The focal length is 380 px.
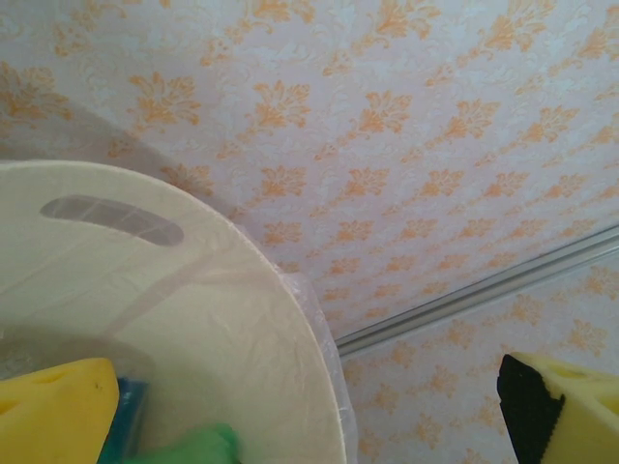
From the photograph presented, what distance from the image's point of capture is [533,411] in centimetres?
7.9

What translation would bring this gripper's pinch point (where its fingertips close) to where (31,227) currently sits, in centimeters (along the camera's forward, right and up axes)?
(11.9, -15.5, 3.8)

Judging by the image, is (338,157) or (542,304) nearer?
(338,157)

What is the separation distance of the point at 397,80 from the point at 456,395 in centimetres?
59.5

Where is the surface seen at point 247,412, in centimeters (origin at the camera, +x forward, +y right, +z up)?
(29.8, -4.5, -14.1)

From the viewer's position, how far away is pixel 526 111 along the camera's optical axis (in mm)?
372

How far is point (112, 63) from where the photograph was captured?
265mm

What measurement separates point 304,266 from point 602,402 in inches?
19.33

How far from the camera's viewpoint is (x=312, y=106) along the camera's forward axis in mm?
327

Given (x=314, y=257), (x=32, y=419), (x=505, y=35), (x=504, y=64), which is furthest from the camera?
(x=314, y=257)

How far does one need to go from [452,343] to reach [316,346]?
1.763 ft

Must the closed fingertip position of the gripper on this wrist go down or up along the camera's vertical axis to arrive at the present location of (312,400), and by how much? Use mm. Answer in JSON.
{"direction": "down", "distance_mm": 84}

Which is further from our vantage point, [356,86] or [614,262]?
[614,262]

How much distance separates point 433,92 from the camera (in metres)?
0.34

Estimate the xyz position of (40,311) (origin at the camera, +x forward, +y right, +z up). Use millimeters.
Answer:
(299, -210, -63)

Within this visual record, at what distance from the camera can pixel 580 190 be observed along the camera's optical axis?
508 millimetres

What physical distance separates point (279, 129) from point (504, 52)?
0.654 ft

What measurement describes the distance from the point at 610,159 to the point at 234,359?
0.50 m

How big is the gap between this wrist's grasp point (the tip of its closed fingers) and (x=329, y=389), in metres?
0.19

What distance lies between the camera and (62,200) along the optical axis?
0.21 metres

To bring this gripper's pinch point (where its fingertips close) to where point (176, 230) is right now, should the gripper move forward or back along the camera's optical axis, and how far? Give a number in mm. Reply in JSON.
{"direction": "forward", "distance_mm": 169}

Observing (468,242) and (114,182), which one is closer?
(114,182)

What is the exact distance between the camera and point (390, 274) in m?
0.62

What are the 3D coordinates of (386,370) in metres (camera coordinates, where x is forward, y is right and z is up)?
(0.782, 0.168, -0.284)

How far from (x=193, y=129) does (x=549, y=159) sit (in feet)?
1.31

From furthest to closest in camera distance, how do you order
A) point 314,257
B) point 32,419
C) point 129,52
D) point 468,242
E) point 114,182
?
point 468,242 > point 314,257 > point 129,52 > point 114,182 > point 32,419

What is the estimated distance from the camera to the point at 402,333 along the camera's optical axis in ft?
2.56
